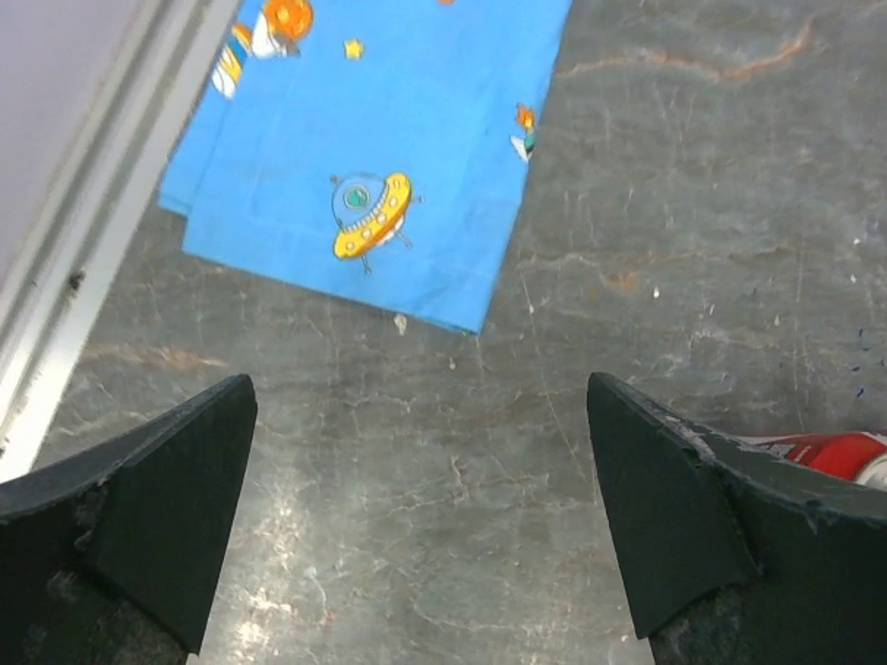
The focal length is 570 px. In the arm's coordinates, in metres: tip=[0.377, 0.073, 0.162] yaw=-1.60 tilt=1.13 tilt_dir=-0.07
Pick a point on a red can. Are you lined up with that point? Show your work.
Red can: at (849, 456)
Where the gripper would land if lowered straight down: (394, 421)
Offset right in the image ~ 0.156 m
Offset up in the image ~ -0.018 m
Image right, in the arm's axes = (cos(yaw), sin(yaw)) = (cos(-1.60), sin(-1.60)) = (-0.029, -1.000)
Image up, in the arm's axes = (-sin(yaw), cos(yaw)) = (1.000, -0.029)
Move = offset right * image right + offset up * image up = 0.156 * (-0.029, -1.000) + (-0.018) * (1.000, -0.029) = (-0.023, -0.155) m
New position = tip + move = (0.377, 0.073) + (-0.023, -0.155) = (0.354, -0.082) m
Length of the move = sqrt((-0.023)**2 + (-0.155)**2) = 0.157 m
Lined up (within 0.02 m)? 0.157 >= 0.02, so no
